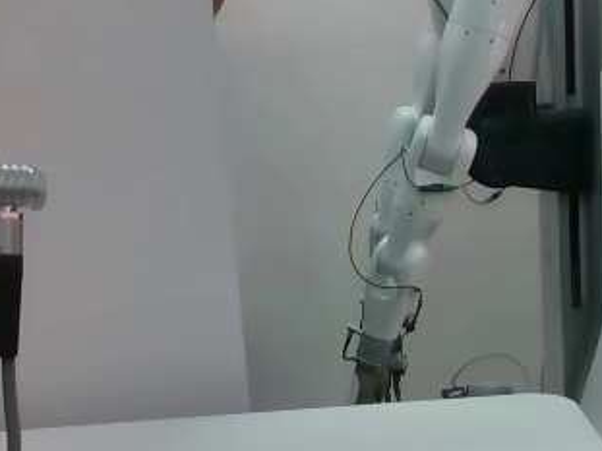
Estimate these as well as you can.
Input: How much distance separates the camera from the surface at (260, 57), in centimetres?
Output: 260.3 cm
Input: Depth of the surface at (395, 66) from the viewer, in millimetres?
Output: 2597 mm
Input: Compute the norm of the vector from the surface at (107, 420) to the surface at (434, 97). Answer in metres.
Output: 1.358 m
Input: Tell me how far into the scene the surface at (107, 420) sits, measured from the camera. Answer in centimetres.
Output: 78.1 cm
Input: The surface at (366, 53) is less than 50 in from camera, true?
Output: no
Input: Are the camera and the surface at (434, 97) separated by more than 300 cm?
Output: no
